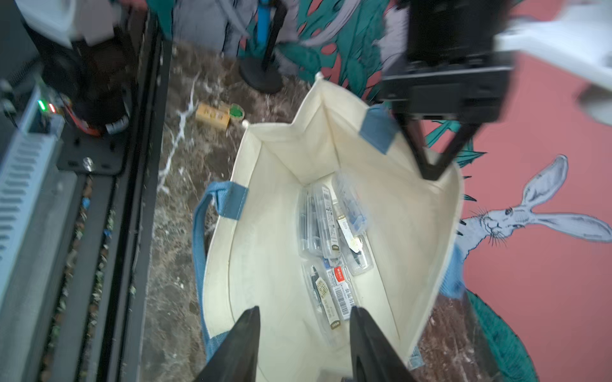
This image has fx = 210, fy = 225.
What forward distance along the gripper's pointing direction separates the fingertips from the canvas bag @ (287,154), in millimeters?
Roughly 243 mm.
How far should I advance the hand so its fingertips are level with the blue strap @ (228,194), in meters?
Roughly 0.148 m.
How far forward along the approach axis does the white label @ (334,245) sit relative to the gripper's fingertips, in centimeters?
Roughly 24.4 cm.
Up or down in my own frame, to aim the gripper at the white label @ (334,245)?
Down.
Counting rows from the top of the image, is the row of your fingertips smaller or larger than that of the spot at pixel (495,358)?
Smaller.
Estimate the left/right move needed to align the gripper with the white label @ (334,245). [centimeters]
Right by 5.4 cm.
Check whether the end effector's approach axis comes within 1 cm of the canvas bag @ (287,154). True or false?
False.
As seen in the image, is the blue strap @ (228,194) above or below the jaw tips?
Above.
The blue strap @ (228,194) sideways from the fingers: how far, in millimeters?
Left by 84 mm.
